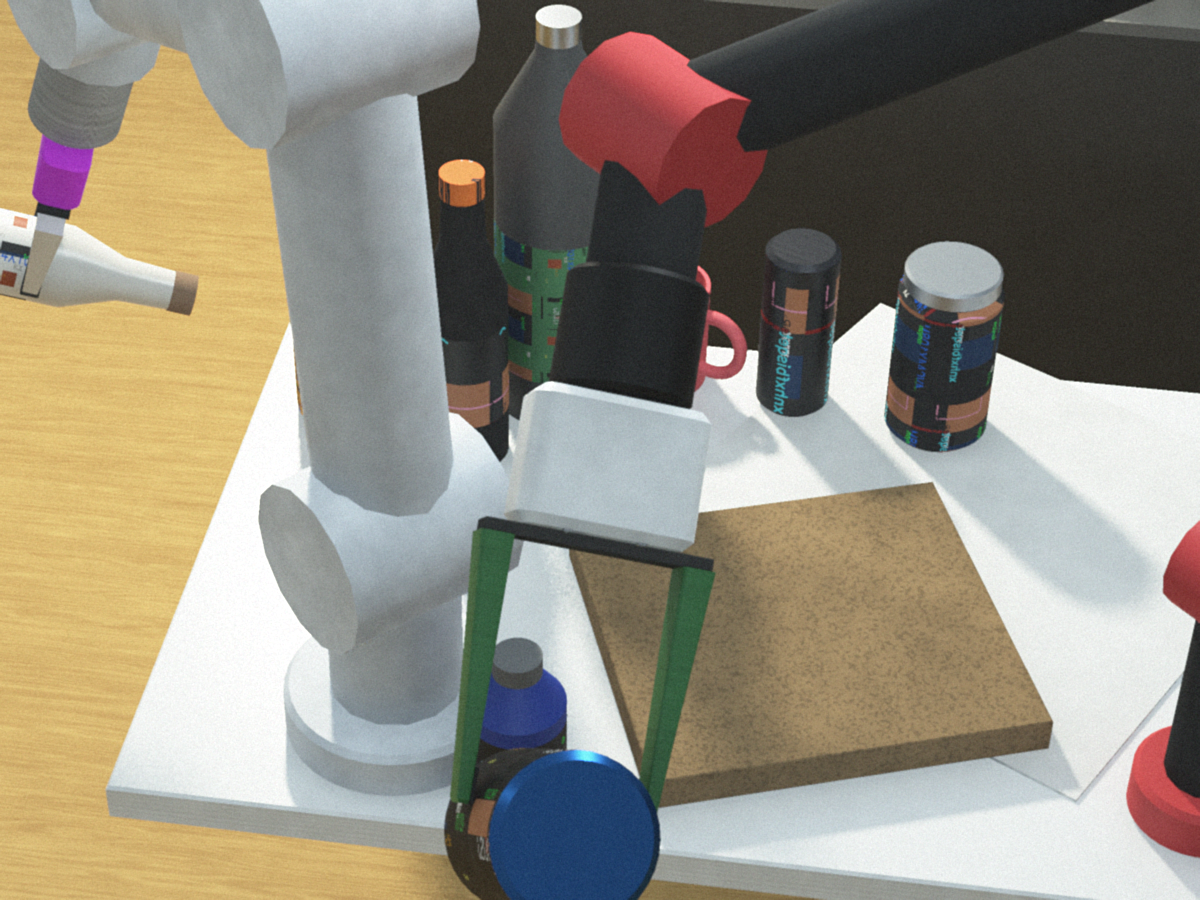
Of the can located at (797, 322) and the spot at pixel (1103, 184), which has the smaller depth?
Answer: can located at (797, 322)
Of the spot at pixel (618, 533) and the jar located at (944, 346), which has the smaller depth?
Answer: spot at pixel (618, 533)
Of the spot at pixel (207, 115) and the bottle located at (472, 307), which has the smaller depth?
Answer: bottle located at (472, 307)
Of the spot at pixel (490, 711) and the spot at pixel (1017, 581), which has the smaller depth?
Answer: spot at pixel (490, 711)
